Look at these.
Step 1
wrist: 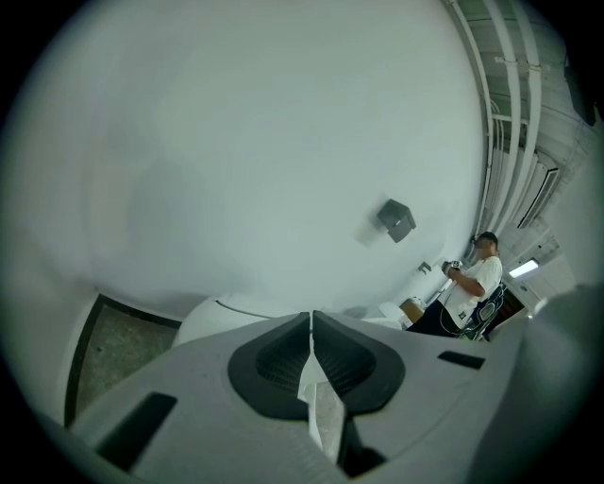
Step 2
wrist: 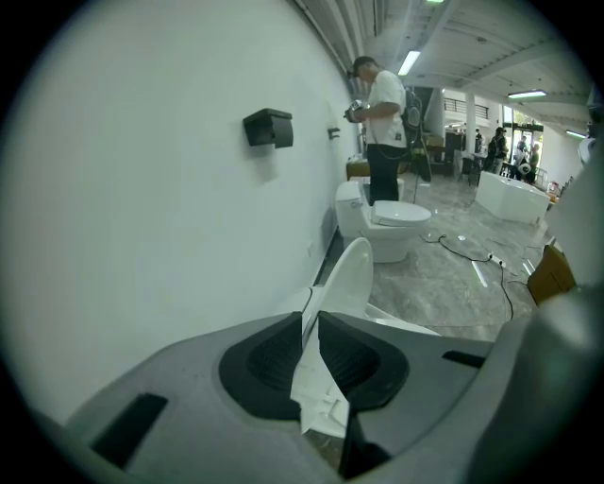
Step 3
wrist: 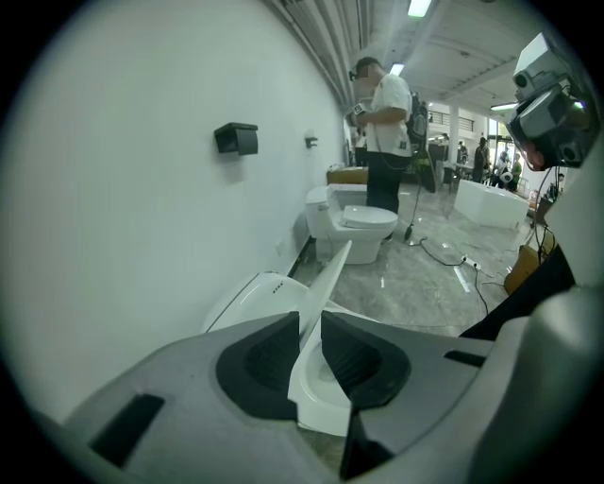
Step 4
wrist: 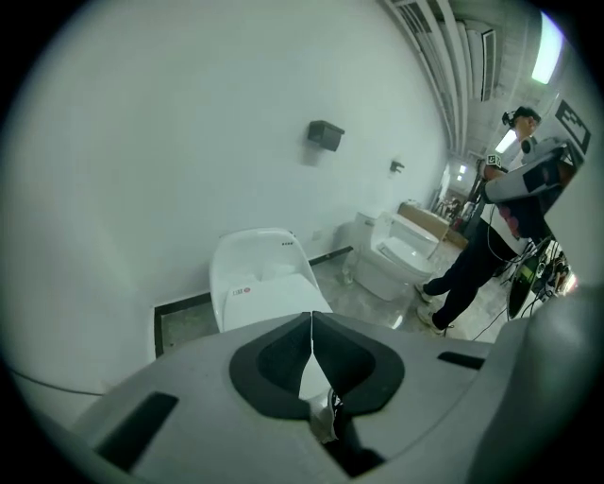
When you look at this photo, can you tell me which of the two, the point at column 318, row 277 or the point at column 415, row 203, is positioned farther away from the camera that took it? The point at column 415, row 203.
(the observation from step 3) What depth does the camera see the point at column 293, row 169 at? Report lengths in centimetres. 113.5 cm.
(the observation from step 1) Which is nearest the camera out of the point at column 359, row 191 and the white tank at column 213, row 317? The white tank at column 213, row 317.
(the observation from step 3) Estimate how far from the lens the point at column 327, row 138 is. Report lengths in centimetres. 214.1 cm.
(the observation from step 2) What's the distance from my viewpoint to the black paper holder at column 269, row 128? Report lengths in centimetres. 38.3 cm.
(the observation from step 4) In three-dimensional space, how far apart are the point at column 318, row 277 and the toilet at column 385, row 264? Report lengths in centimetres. 56.9 cm.
